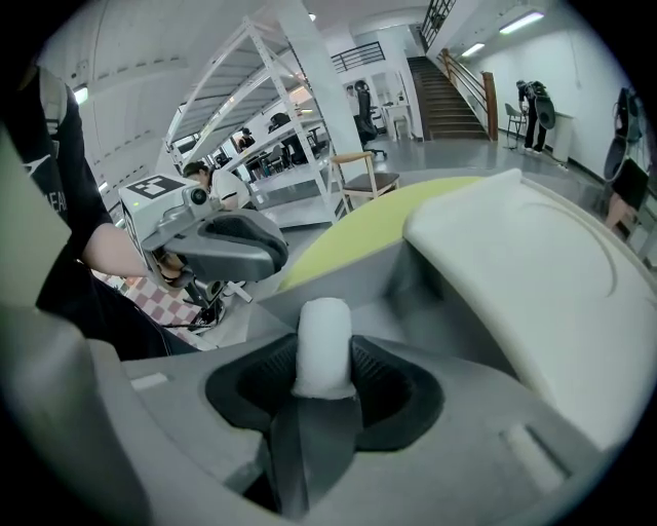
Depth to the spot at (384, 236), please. 8.1 in
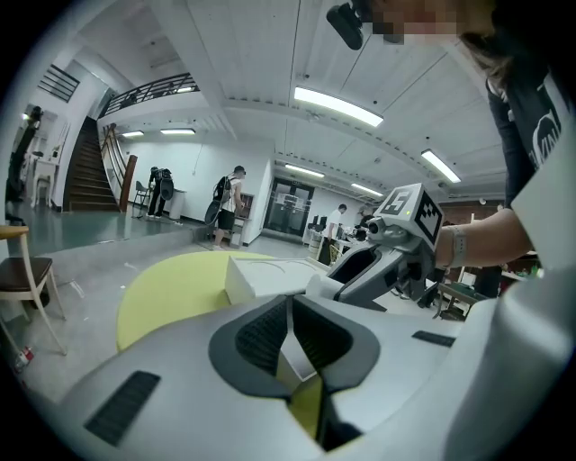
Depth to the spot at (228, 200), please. 94.2 in
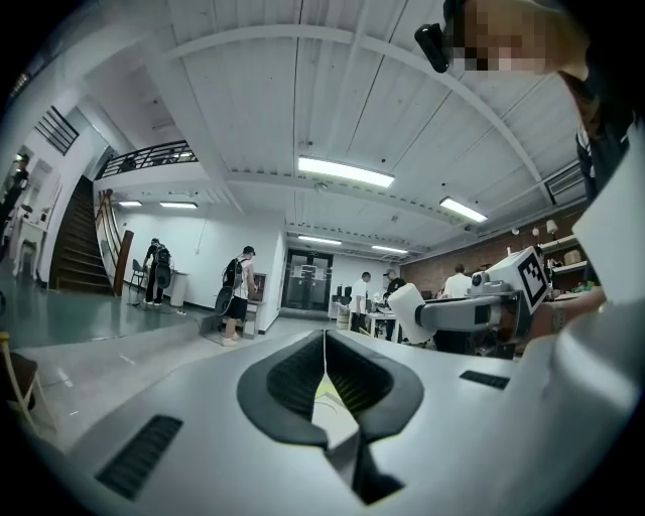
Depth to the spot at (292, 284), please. 184.8 in
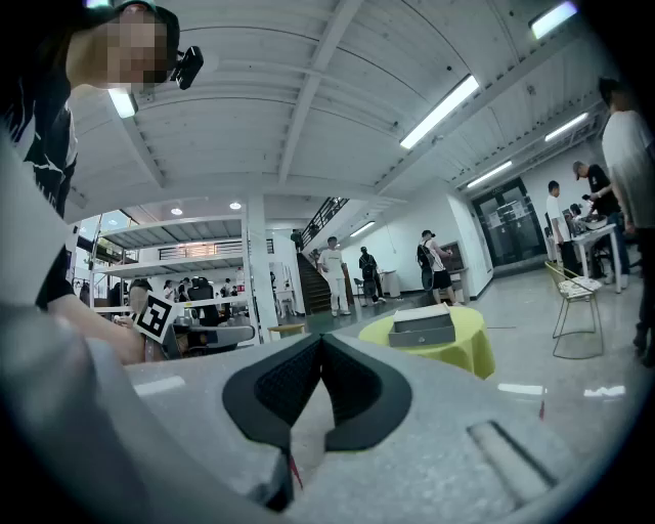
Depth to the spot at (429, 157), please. 90.9 in
